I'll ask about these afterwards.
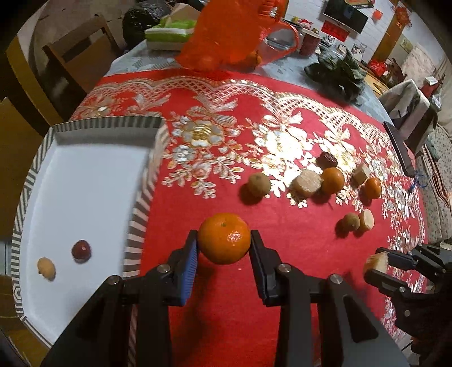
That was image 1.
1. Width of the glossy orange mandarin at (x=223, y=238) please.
3.3 centimeters
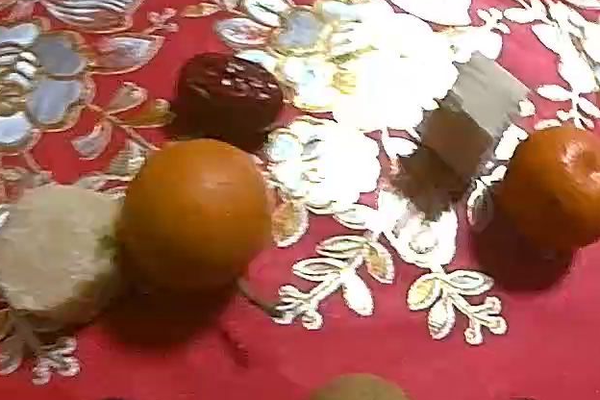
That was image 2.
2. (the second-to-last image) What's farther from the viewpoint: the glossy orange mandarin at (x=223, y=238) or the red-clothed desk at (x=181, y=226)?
the red-clothed desk
